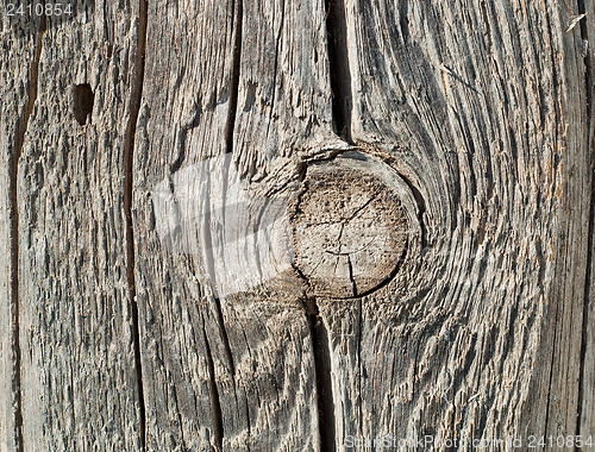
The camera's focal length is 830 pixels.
**Question:** Can u tell how long the small dark hole in wood at (82, 102) is
**Answer:** 0.4 inches.

**Question:** Is the round wood knot at (349, 226)'s width under 0.6 inches?
A. Yes
B. No
**Answer:** B.

**Question:** how far between the round wood knot at (349, 226) and the small dark hole in wood at (82, 102)
A. 1.9 inches
B. 4.3 inches
C. 2.9 inches
D. 1.3 inches
**Answer:** C.

**Question:** width of the small dark hole in wood at (82, 102)?
**Answer:** 0.2 inches.

